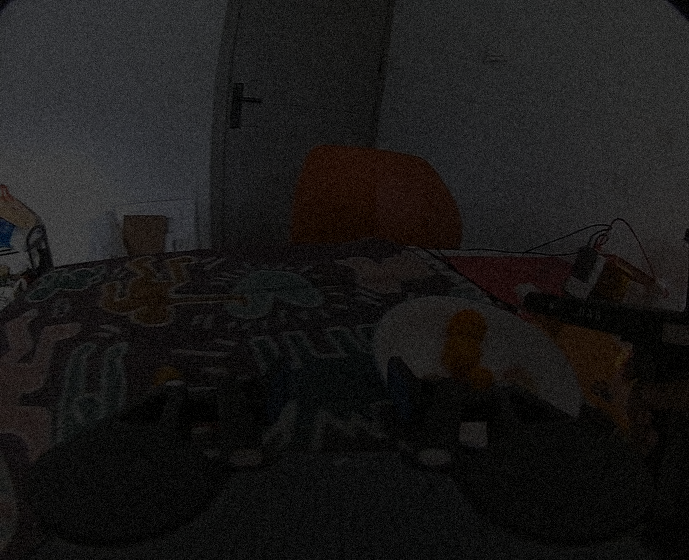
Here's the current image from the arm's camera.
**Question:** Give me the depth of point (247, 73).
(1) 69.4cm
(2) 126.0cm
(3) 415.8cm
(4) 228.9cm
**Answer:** 2

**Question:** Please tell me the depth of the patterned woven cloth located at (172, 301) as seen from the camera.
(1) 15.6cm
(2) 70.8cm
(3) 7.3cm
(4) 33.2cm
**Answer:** 4

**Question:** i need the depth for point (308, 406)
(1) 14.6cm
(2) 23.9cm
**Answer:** 2

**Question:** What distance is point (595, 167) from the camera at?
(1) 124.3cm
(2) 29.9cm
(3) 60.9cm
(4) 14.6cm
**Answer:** 3

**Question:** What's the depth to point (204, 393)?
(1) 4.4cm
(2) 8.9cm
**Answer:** 2

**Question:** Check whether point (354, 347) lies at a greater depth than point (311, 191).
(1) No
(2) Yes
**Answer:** 1

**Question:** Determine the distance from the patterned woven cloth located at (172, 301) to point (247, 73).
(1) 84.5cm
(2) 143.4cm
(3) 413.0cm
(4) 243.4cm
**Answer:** 2

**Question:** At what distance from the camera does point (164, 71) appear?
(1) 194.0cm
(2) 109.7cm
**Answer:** 2

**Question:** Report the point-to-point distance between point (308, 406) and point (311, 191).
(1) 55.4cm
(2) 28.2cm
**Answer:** 1

